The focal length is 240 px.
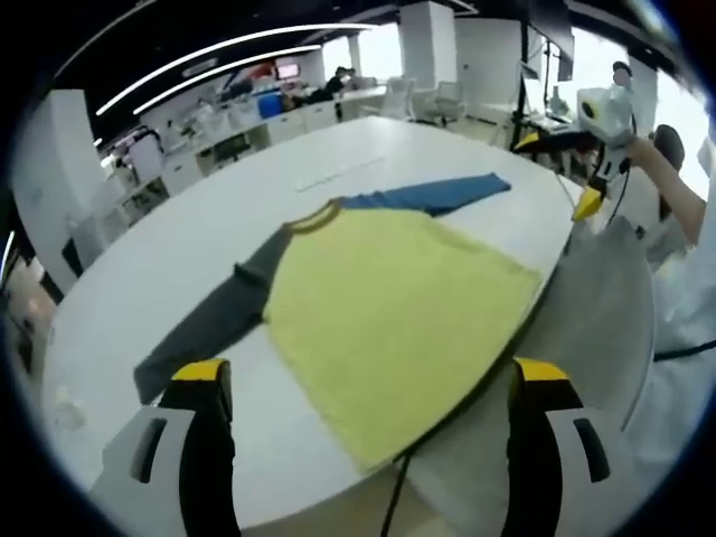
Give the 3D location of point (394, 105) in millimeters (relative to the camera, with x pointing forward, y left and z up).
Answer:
(2205, -297, 1741)

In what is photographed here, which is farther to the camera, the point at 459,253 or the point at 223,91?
the point at 223,91

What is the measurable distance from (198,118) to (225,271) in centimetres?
583.7

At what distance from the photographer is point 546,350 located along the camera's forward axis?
240 mm

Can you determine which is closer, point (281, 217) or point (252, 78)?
point (281, 217)

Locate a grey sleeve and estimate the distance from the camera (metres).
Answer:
(207, 326), 0.311 metres

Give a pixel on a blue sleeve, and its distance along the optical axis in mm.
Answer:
(436, 192), 511 mm

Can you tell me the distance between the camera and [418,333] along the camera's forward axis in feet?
0.929

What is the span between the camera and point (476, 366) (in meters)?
0.242

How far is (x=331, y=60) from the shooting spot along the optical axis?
4.451 meters

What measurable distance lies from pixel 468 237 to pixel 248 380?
413 millimetres

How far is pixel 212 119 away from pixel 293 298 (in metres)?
2.326

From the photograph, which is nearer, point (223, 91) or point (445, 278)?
point (445, 278)

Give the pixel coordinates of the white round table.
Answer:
[157, 257]

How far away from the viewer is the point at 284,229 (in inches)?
18.19

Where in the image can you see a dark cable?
[392, 510]

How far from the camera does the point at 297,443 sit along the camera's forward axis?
19.6 cm

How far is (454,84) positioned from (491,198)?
3825 mm

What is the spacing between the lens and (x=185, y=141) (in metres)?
3.225

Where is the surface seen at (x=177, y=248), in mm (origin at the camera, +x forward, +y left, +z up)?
(485, 510, 37)

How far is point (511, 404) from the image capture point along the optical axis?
0.076 metres
